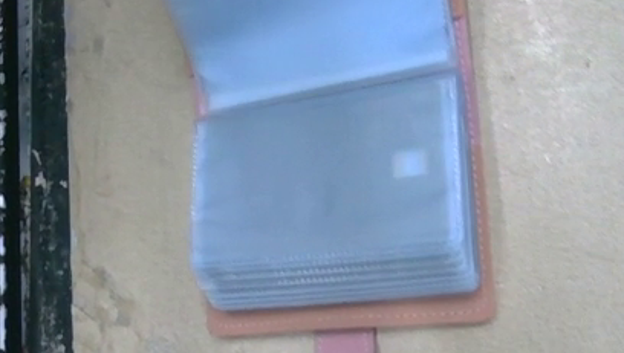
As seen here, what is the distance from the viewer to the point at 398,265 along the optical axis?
0.21 m

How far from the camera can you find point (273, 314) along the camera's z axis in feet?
0.78

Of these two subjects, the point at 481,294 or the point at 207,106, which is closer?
the point at 481,294

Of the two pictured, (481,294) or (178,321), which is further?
(178,321)

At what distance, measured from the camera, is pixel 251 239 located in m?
0.23

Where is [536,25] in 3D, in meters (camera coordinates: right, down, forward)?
(0.074, -0.049, 0.228)

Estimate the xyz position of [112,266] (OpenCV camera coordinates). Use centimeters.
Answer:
(-8.3, 3.8, 27.1)

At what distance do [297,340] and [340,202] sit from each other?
0.182ft

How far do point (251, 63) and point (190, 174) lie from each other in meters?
0.05

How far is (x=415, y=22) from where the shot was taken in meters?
0.22

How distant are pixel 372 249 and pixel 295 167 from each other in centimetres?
4.0

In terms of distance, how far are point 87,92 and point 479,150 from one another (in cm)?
17.0

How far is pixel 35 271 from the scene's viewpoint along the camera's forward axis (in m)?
0.29

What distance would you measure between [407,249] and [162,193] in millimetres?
110

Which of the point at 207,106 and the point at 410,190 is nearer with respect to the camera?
the point at 410,190

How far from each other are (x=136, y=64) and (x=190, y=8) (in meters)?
0.05

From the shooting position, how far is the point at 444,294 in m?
0.21

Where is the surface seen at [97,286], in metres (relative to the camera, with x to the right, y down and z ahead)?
(-0.090, 0.046, 0.272)

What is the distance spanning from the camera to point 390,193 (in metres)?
0.21

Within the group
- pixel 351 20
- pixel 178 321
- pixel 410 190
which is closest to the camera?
pixel 410 190

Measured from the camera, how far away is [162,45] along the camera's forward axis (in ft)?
0.93

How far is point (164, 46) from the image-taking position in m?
0.28

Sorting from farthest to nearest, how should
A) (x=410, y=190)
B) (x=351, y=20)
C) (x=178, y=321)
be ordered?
1. (x=178, y=321)
2. (x=351, y=20)
3. (x=410, y=190)
